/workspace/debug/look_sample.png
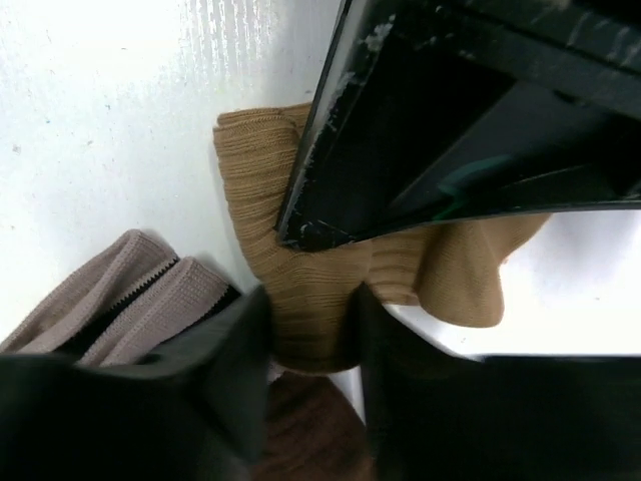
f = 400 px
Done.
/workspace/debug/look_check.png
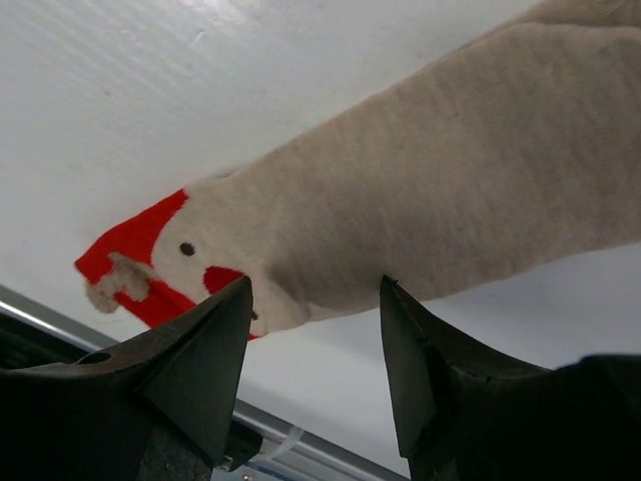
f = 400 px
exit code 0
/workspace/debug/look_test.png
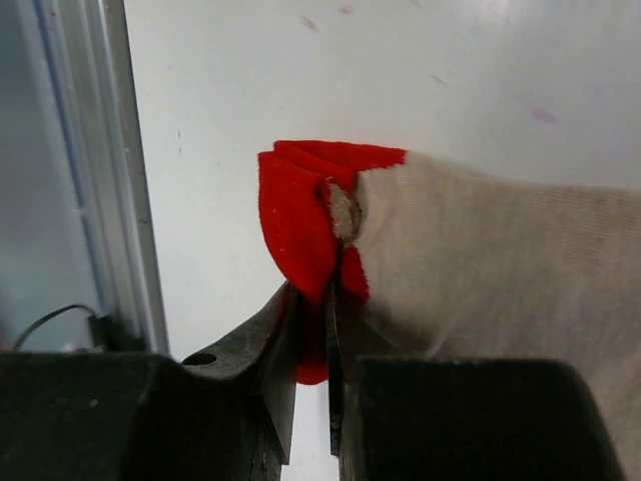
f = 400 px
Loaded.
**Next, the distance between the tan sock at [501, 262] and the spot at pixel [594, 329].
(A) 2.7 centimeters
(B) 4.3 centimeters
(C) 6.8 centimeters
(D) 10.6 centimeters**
A

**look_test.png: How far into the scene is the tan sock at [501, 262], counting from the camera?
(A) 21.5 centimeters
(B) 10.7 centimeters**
B

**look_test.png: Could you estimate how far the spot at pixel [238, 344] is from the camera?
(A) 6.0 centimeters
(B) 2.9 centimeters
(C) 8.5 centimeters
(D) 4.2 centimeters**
C

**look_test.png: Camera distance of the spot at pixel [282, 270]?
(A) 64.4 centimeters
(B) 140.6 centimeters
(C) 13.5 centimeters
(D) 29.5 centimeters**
C

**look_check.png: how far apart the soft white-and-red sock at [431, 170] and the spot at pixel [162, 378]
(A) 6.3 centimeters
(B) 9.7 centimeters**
B

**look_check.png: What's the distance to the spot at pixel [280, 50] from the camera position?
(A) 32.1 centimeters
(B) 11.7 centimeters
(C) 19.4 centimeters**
B

